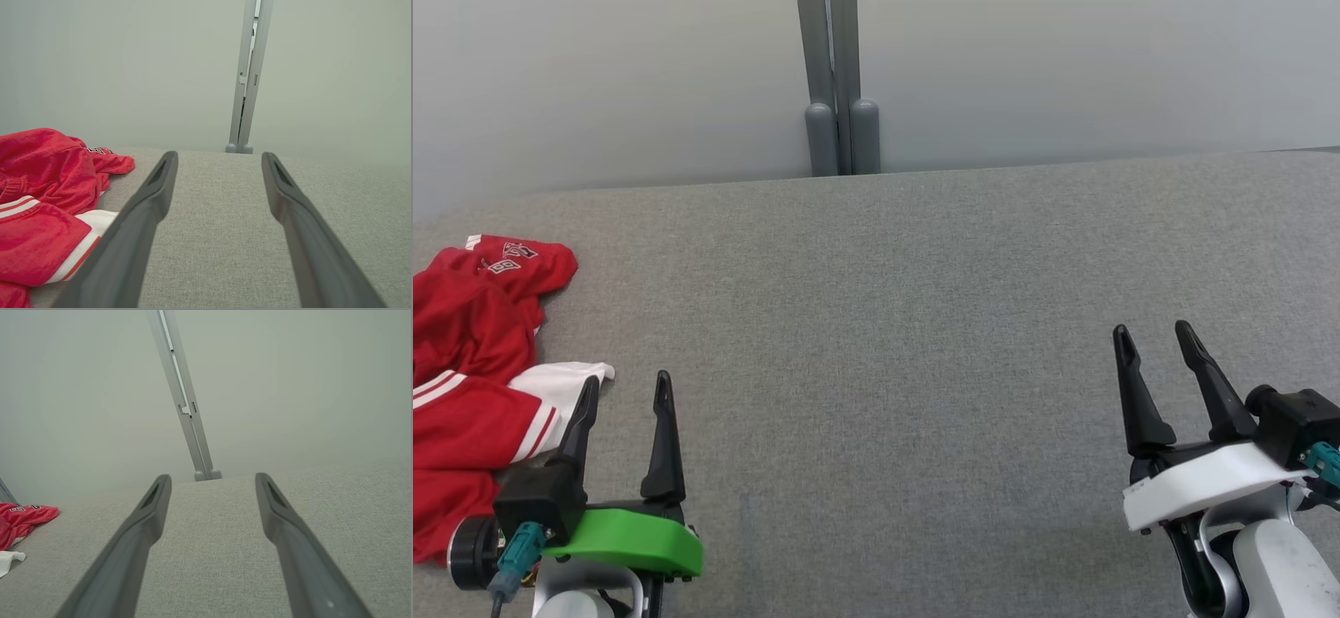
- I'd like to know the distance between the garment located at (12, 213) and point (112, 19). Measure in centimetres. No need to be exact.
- 61 cm
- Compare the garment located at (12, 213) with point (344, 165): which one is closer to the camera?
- The garment located at (12, 213)
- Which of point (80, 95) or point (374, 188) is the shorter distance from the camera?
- Point (374, 188)
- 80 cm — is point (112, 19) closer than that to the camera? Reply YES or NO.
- YES
